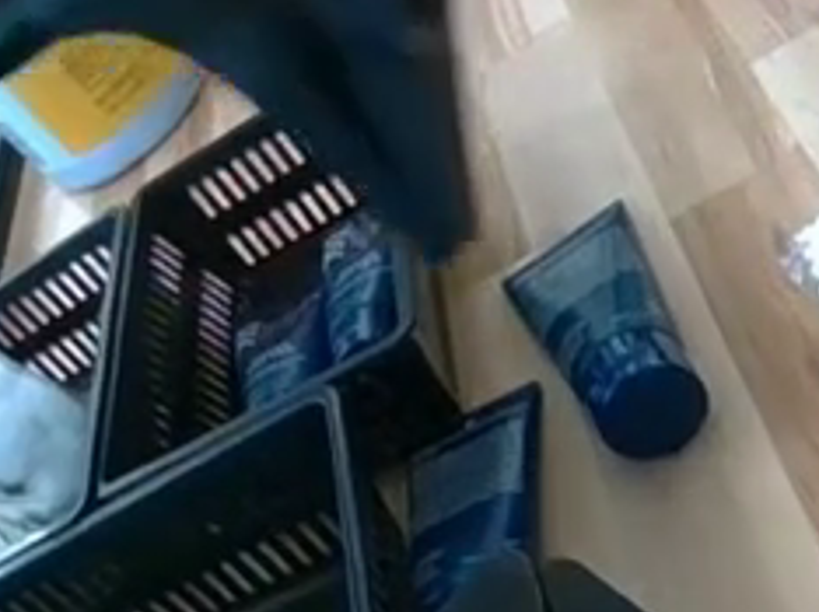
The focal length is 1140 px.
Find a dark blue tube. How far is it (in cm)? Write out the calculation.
Position in the image: (582, 295)
Edge pixels: (567, 379), (667, 314)
Apparent size = √((667 − 567)² + (379 − 314)²) = 119 px
Physical size ≈ 3.1 cm
Depth = focal length × physical size / apparent size = 1140 × 3.1 / 119 = 29.7 cm
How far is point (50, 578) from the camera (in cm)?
33.4
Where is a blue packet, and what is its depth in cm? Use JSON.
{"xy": [474, 477], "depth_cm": 31.3}
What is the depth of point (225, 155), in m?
0.424
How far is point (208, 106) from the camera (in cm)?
58.5
